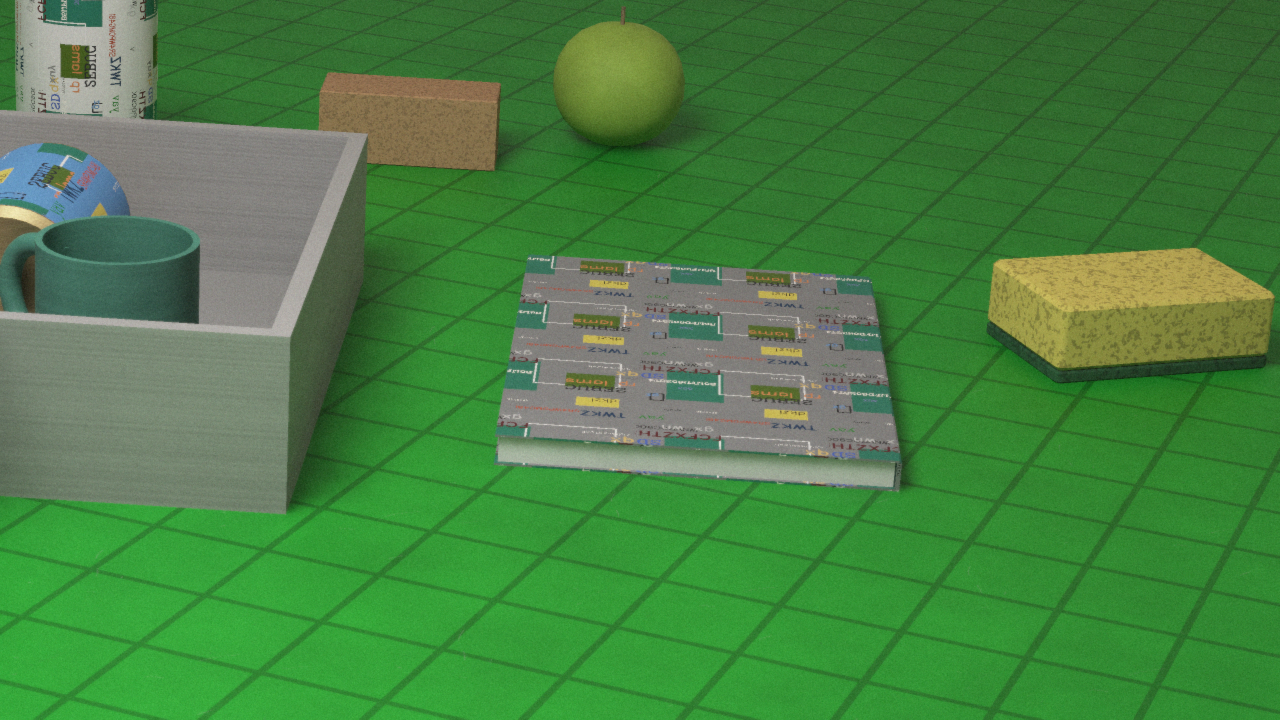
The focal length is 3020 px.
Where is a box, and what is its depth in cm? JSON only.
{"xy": [416, 119], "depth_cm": 167.0}
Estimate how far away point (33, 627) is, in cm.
109.1
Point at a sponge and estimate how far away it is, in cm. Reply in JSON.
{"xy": [1129, 314], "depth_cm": 140.8}
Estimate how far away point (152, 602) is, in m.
1.118
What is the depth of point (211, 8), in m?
2.002
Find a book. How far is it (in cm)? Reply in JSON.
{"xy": [698, 375], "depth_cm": 134.7}
